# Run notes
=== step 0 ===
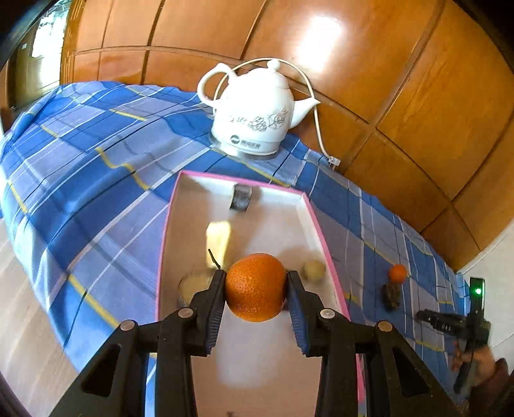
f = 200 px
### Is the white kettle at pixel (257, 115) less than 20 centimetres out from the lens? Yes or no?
no

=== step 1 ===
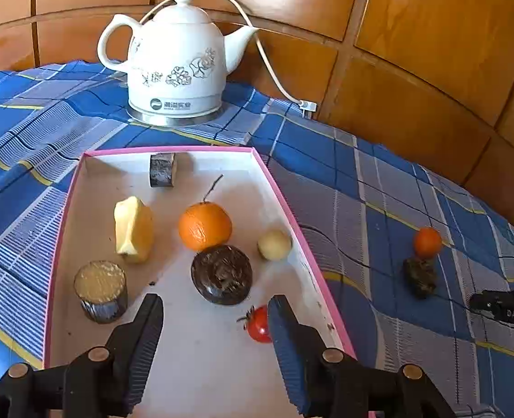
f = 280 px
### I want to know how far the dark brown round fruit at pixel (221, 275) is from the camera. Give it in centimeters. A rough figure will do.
18

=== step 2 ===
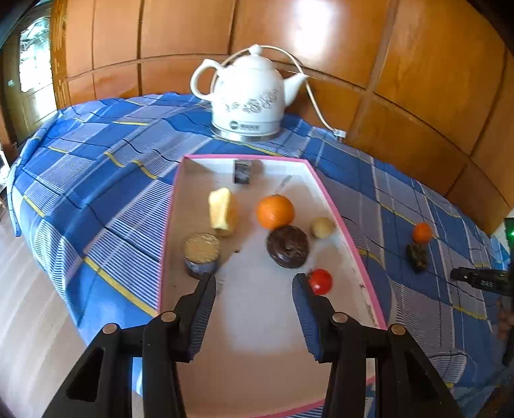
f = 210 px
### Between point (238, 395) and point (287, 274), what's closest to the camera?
point (238, 395)

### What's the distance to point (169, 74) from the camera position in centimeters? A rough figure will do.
54

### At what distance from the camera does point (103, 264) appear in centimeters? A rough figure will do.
16

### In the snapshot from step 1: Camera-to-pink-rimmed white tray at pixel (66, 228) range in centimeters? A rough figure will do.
18

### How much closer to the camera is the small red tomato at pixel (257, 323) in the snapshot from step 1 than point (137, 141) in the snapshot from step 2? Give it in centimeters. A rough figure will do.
16

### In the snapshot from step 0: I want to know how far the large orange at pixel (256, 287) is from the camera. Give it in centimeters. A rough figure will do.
10

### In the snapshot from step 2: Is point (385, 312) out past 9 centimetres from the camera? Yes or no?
yes

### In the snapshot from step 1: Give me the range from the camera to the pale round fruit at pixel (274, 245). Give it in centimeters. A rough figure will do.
22

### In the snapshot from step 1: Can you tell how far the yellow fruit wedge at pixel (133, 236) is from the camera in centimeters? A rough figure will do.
18

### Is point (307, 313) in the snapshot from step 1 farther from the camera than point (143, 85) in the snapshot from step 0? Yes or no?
no

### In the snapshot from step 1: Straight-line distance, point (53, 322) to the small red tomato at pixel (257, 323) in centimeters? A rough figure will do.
13

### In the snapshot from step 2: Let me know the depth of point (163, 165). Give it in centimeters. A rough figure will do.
30

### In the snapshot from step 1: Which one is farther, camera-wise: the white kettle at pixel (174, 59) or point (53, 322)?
white kettle at pixel (174, 59)

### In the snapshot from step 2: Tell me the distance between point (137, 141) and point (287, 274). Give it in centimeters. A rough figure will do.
35

